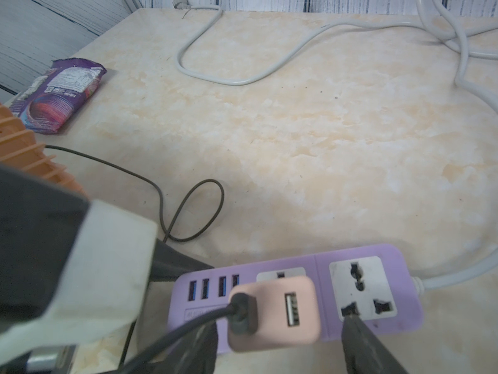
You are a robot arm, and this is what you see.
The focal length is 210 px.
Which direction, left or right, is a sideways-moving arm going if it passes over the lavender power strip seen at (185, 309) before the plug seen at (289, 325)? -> Right
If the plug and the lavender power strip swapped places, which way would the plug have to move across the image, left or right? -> Left
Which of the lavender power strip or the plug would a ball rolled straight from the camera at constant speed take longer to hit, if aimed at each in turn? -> The lavender power strip
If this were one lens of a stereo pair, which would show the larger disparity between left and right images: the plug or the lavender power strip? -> The plug
